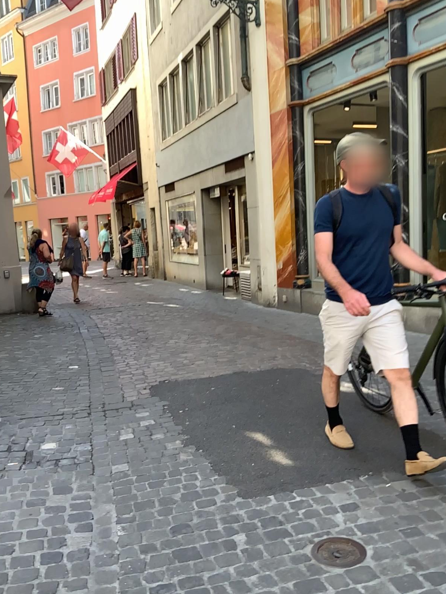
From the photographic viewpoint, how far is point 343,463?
310 centimetres

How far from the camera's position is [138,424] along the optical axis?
3996 millimetres

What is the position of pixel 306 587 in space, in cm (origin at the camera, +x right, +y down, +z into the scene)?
(30, 103, 209)

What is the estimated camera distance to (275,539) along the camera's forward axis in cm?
242

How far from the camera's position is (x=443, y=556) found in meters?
2.22

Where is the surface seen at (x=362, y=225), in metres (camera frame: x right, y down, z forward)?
(0.71, -0.36, 3.06)

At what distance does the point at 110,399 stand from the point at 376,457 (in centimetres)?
228

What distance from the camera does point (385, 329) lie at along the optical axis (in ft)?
10.1

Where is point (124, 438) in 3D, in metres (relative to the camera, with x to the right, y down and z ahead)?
(-0.62, 0.89, 3.72)

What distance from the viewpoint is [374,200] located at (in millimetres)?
3084

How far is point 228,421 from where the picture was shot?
3.92m

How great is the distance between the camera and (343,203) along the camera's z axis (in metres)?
3.04

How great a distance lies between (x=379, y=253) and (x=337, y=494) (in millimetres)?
1234

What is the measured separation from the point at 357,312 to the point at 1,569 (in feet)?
6.09

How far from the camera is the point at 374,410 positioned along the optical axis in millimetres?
3909

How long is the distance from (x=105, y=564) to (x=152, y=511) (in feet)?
1.41
